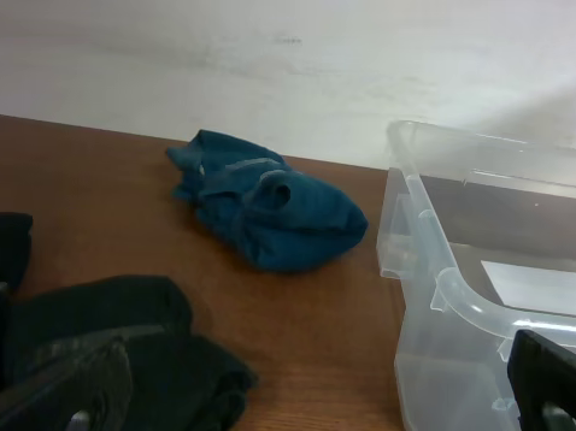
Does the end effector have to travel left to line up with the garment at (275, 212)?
Yes
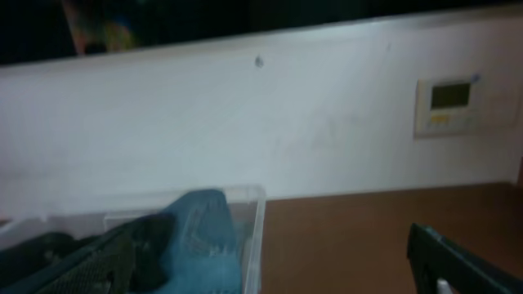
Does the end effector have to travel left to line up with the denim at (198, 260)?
Yes
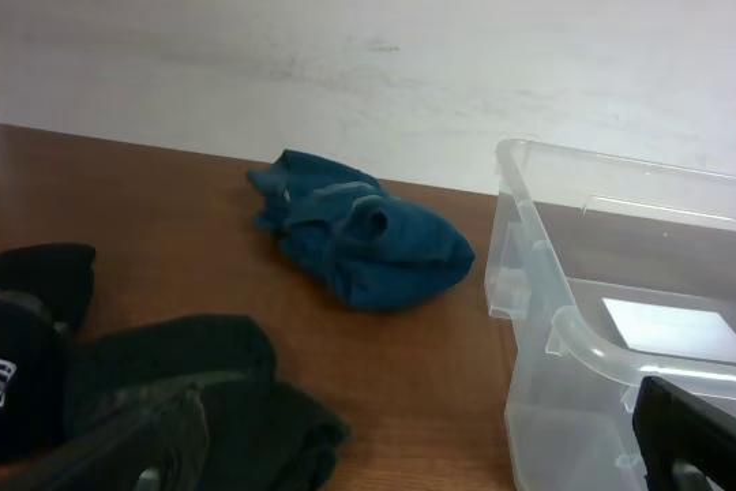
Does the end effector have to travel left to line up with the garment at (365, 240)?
Yes
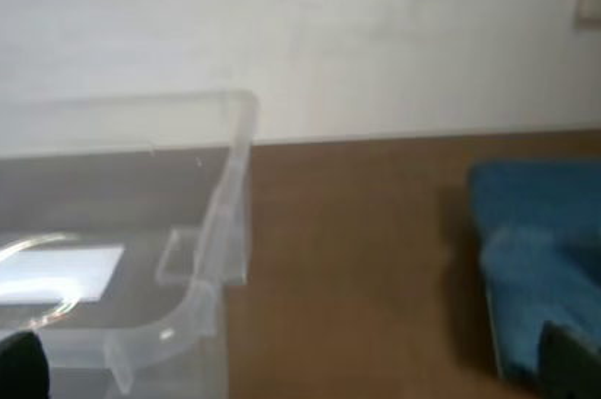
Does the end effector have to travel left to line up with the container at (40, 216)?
Yes
